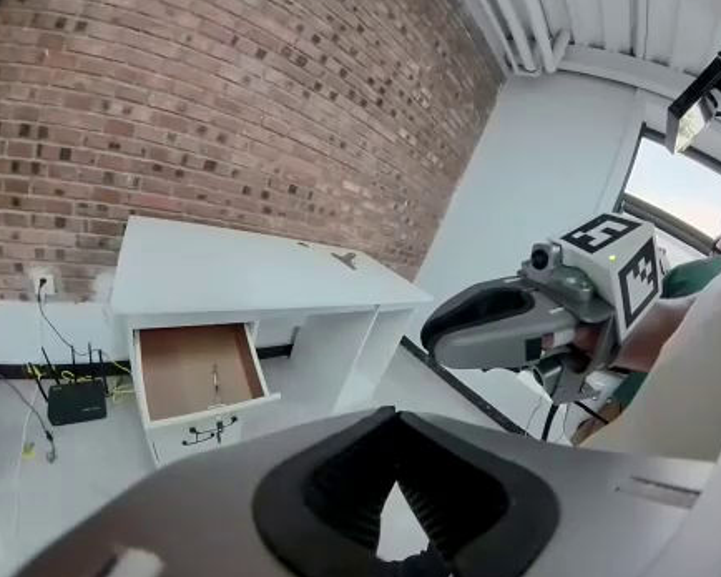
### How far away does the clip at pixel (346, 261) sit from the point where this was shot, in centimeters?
122 cm

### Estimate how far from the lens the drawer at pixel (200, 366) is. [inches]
25 in

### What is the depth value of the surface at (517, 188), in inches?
62 in

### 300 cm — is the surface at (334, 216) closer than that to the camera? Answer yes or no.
yes

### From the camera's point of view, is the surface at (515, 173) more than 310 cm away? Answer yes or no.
no

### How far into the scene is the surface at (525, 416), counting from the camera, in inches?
57 in

